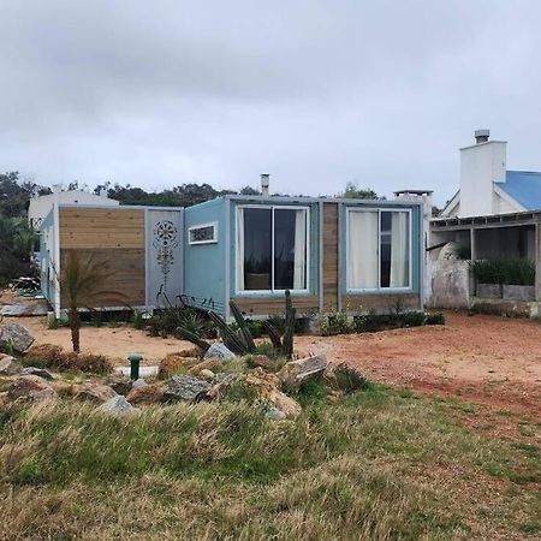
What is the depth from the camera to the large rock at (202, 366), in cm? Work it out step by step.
Opposite edges: (188, 370), (221, 366)
Real size parallel to the image plane ≈ 35.6 cm
Apparent size = sqrt((221 - 188)^2 + (370 - 366)^2) = 33 px
Focal length ≈ 640 px
Distance = focal length * real size / apparent size = 640 * 35.6 / 33 = 690.4 cm
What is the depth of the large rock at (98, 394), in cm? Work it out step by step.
Opposite edges: (78, 390), (115, 396)
Real size parallel to the image plane ≈ 29.8 cm
Apparent size = sqrt((115 - 78)^2 + (396 - 390)^2) = 37 px
Distance = focal length * real size / apparent size = 640 * 29.8 / 37 = 515.5 cm
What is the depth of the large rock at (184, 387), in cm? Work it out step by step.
Opposite edges: (166, 385), (209, 389)
Real size parallel to the image plane ≈ 36.7 cm
Apparent size = sqrt((209 - 166)^2 + (389 - 385)^2) = 43 px
Distance = focal length * real size / apparent size = 640 * 36.7 / 43 = 546.2 cm
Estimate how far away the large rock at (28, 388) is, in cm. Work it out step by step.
Opposite edges: (7, 392), (56, 393)
Real size parallel to the image plane ≈ 38.3 cm
Apparent size = sqrt((56 - 7)^2 + (393 - 392)^2) = 49 px
Distance = focal length * real size / apparent size = 640 * 38.3 / 49 = 500.2 cm
